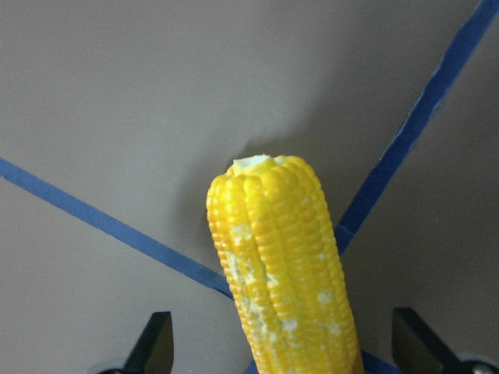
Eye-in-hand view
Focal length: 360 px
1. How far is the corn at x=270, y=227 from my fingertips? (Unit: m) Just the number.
0.053
